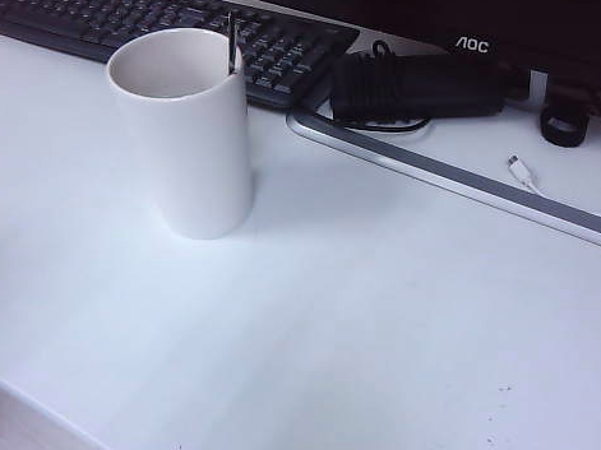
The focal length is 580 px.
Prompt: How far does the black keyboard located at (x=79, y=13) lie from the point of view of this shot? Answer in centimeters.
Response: I'd estimate 61.3 centimeters.

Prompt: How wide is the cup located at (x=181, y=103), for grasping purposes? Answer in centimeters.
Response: Somewhere near 7.3 centimeters.

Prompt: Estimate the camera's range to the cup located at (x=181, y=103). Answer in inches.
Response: Around 13.3 inches.

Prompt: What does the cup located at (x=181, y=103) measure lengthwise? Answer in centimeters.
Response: It's 14.1 centimeters long.

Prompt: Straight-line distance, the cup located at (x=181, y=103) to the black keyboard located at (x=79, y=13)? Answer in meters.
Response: My estimate is 0.362 meters.

